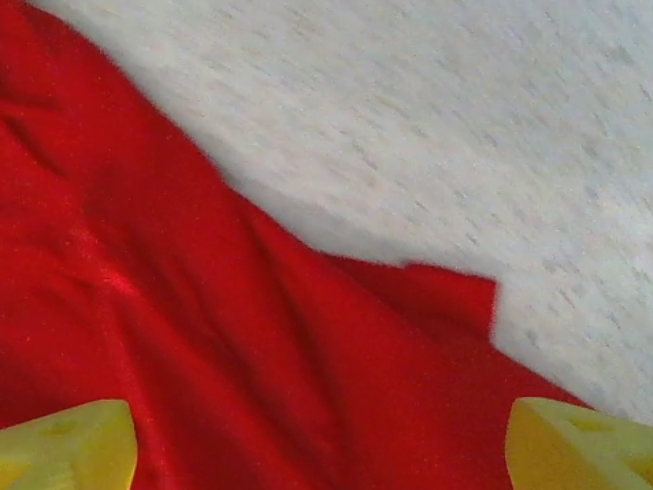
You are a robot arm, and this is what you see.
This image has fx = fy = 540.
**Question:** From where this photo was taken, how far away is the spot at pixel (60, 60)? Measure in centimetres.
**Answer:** 24.5 centimetres

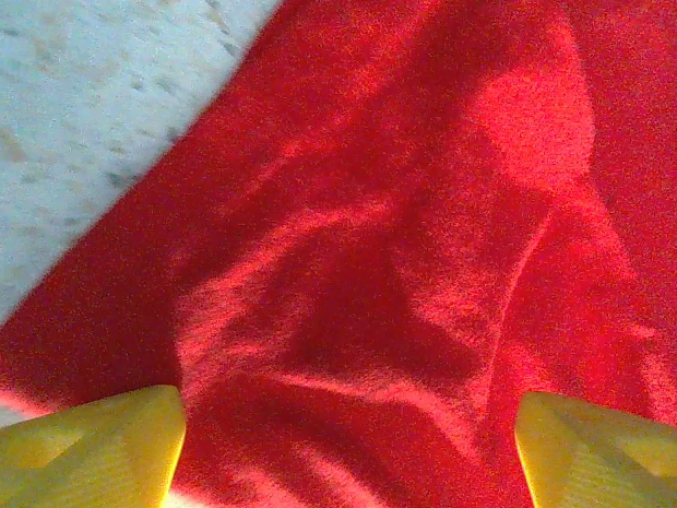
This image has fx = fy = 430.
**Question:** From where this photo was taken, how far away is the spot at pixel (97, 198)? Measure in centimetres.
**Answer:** 9.2 centimetres

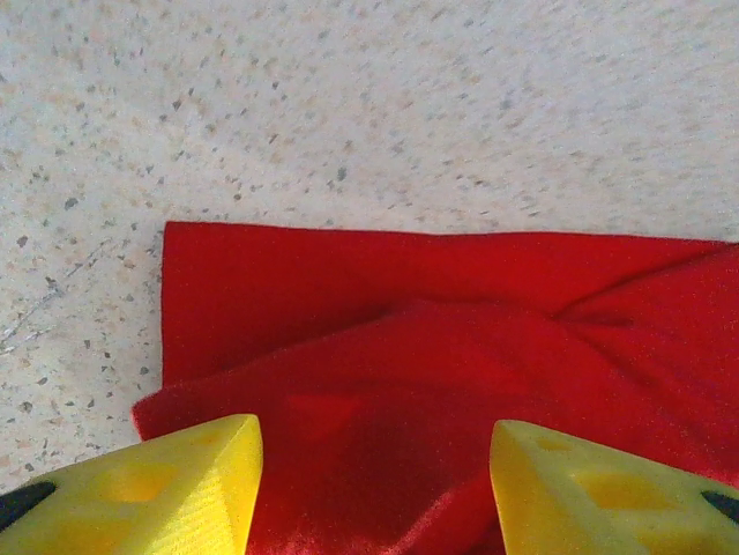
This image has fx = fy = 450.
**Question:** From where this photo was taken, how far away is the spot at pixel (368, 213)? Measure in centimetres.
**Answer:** 18.1 centimetres

